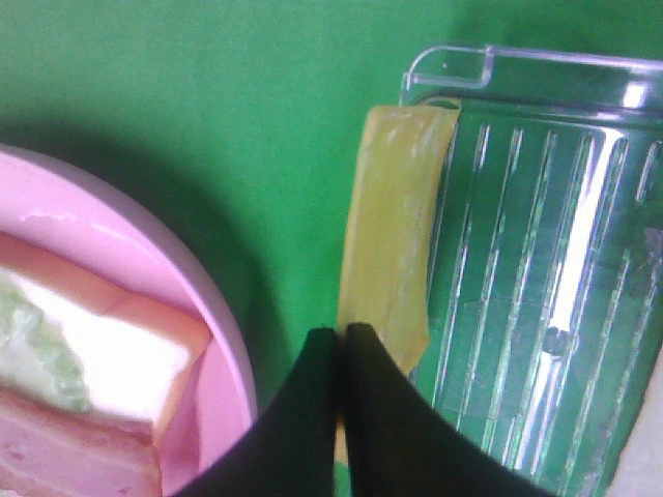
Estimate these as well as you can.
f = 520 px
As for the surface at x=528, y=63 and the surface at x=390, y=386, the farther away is the surface at x=528, y=63.
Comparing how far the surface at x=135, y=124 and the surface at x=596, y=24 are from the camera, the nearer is the surface at x=596, y=24.
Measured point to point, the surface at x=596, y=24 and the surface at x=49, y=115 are 8in apart.
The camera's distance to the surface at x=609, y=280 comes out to 7in.
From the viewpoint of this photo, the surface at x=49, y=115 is 8in away.
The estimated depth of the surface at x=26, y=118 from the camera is 8in.
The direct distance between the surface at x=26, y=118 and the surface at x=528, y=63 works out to 8in.
